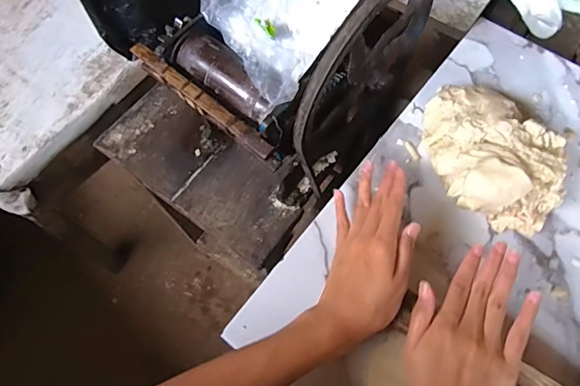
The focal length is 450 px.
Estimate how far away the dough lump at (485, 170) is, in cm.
46.2
